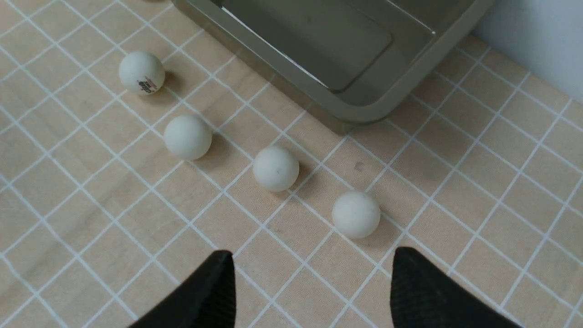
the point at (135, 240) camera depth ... 349 mm
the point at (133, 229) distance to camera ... 352 mm
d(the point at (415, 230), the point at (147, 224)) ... 233 mm
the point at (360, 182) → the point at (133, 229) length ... 203 mm
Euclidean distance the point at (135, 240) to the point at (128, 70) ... 152 mm
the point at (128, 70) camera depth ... 373 mm
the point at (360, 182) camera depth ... 380 mm
